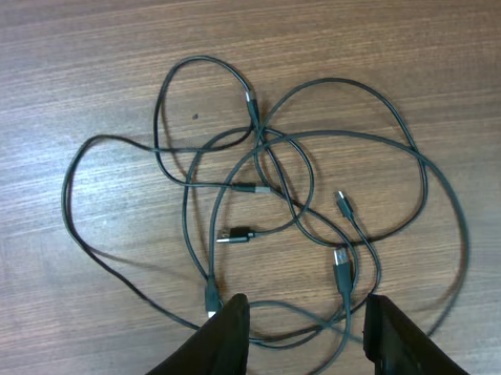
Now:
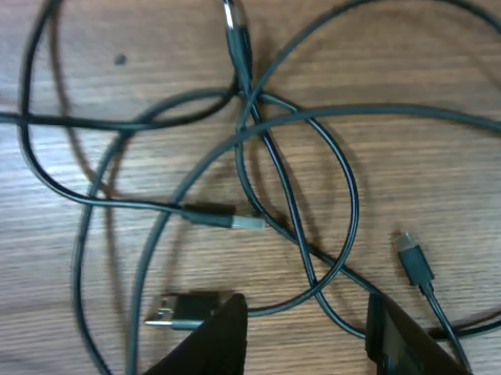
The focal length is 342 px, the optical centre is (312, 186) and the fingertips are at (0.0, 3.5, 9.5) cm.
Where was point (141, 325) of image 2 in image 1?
[215, 243]
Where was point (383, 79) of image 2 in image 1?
[324, 116]
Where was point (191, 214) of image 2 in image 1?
[236, 187]
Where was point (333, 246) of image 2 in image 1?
[304, 200]
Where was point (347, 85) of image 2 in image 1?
[306, 121]
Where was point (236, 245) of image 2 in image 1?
[257, 203]
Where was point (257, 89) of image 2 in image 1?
[263, 127]
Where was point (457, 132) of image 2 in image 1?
[362, 140]
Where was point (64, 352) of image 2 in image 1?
[175, 261]
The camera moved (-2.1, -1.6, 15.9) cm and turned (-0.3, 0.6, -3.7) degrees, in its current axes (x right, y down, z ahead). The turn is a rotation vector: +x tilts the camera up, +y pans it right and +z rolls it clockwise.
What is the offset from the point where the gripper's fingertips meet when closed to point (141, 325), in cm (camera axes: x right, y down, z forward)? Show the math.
In image 1: (215, 243)
Lens distortion: small
Corrected for the turn = (215, 243) rotated by (0.3, -0.6, 3.7) degrees = (208, 235)
Parallax in y = 235 - 325 = -90 px
Pixels from centre = 235 - 186 = 49 px
Depth = (focal length * move down - pixels from centre * move ahead) / parallax = (342 * (-1.6) - 49 * 15.9) / (-90) = (-547.2 - 779.1) / (-90) = -1326.3 / (-90) = 14.7 cm
Right of the camera = (x - centre x) * depth / focal length = (141 - 312) * 14.7 / 342 = -7.3 cm
Down from the camera = (y - centre y) * depth / focal length = (325 - 186) * 14.7 / 342 = 6.0 cm
Offset = (right, down, depth) - fingertips = (-7.3, 6.0, 14.7) - (0.0, 3.5, 9.5) = (-7.3, 2.5, 5.2) cm
Would the fingertips close on that exact spot? no
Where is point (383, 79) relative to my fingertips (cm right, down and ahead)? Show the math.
In image 1: (324, 116)
Lens distortion: small
Corrected for the turn = (324, 116) rotated by (0.3, -0.6, 3.7) degrees = (325, 115)
Parallax in x = 325 - 383 = -58 px
Pixels from centre = 325 - 312 = 13 px
Depth = (focal length * move right - pixels from centre * move ahead) / parallax = (342 * (-2.1) - 13 * 15.9) / (-58) = (-718.2 - 206.7) / (-58) = -924.9 / (-58) = 15.9 cm
Right of the camera = (x - centre x) * depth / focal length = (383 - 312) * 15.9 / 342 = 3.3 cm
Down from the camera = (y - centre y) * depth / focal length = (79 - 186) * 15.9 / 342 = -5.0 cm
Offset = (right, down, depth) - fingertips = (3.3, -5.0, 15.9) - (0.0, 3.5, 9.5) = (3.3, -8.5, 6.4) cm
Would the fingertips close on that exact spot? no
